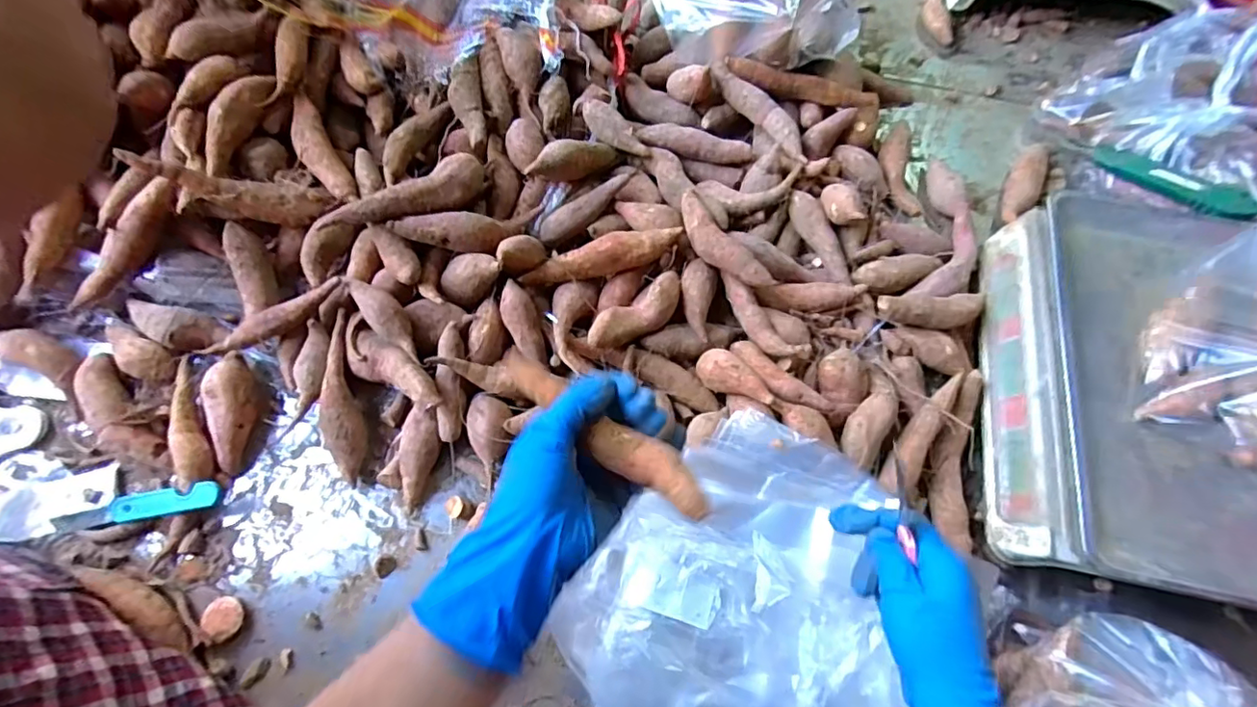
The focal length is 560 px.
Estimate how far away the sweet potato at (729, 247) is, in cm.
53.9
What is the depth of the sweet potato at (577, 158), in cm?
56.0
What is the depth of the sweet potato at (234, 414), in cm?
49.7
